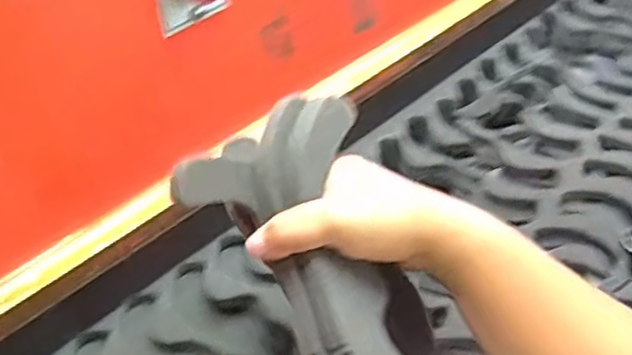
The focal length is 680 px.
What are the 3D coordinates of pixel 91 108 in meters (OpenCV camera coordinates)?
(-0.171, -0.051, 0.526)

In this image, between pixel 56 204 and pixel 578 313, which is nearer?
pixel 578 313

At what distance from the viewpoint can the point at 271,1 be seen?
1.959 ft

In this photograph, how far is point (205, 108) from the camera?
582 mm

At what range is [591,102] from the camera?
77.0cm

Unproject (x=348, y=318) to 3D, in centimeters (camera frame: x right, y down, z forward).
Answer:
(1.8, 8.1, 38.1)

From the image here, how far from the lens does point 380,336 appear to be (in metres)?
0.39

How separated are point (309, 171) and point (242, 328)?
21.3 centimetres

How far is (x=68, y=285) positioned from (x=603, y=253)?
458 millimetres

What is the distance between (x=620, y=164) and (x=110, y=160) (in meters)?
0.50

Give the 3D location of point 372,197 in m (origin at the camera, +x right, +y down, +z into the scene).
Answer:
(0.034, 0.013, 0.413)

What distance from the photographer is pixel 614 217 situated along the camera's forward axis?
64.5cm

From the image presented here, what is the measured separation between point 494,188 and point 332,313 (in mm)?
342

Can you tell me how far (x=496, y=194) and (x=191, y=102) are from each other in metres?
0.31

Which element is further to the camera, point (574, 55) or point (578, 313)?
point (574, 55)

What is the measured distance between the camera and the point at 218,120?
0.59 meters

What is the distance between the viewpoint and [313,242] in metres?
0.39

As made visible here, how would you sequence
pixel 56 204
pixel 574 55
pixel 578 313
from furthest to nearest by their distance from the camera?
pixel 574 55 > pixel 56 204 > pixel 578 313

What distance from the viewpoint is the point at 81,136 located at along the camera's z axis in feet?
1.73

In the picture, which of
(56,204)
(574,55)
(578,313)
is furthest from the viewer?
(574,55)

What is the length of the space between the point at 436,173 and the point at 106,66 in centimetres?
35.6

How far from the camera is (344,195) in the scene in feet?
1.37
